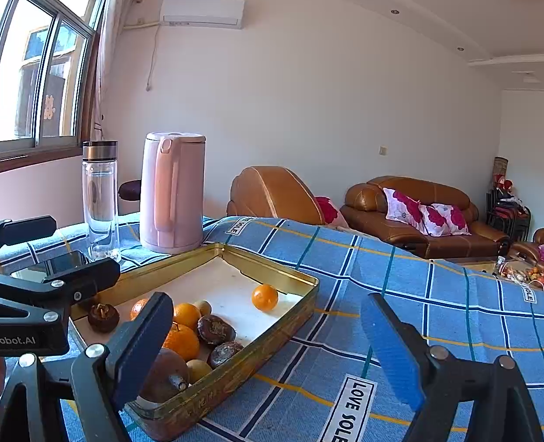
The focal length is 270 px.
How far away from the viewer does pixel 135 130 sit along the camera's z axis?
7.257 feet

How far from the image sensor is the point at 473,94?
9.176 feet

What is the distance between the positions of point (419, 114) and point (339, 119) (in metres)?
1.13

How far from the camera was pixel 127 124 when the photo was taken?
217.5cm

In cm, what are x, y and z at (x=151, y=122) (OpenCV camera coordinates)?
(-113.4, -93.6, 222.7)

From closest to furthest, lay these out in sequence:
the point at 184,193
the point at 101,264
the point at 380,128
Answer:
the point at 101,264 < the point at 184,193 < the point at 380,128

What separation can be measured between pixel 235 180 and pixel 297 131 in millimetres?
915

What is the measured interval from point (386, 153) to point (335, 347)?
2.92 meters

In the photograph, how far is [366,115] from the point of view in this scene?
261.9 cm

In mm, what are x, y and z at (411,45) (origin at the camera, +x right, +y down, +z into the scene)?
(1729, -2157, 2455)

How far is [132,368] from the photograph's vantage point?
74 mm

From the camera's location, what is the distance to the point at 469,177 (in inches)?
121.93

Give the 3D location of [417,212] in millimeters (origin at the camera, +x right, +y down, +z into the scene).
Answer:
(1383, -86, 2291)

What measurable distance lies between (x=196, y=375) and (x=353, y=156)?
9.220 ft

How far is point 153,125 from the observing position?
2.24m

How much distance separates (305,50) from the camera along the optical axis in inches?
90.44

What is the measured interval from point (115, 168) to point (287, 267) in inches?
12.88

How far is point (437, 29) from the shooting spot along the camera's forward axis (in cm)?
218.0

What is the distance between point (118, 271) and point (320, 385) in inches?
8.47

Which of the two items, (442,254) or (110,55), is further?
(442,254)

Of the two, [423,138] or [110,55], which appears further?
[423,138]

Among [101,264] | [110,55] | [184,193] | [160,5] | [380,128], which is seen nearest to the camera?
[101,264]

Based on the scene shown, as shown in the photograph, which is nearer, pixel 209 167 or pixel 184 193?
pixel 184 193
